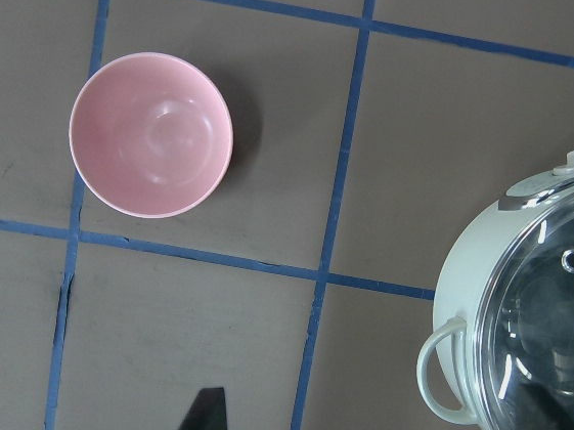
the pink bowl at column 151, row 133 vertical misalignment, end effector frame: up 0.114 metres
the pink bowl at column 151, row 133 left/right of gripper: left
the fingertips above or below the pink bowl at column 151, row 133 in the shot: below
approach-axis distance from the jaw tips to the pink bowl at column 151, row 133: 0.287 metres
